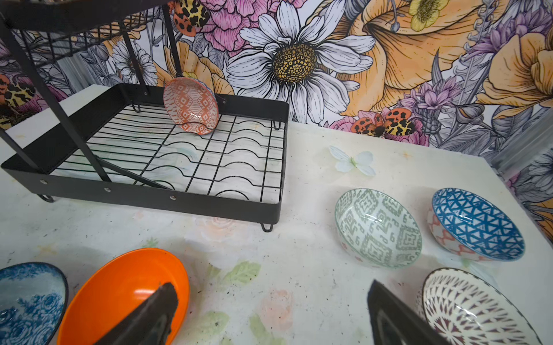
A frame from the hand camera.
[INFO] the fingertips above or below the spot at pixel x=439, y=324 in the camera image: Above
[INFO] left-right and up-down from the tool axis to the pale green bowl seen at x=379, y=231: Right 6.9 in, down 4.9 in
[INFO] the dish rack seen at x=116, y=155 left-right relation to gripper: Left
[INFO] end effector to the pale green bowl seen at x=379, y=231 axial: 7.4 in
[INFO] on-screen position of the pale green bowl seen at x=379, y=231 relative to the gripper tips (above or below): Above
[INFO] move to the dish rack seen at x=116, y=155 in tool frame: Left 12.0 in, down 1.5 in, forward 11.5 in
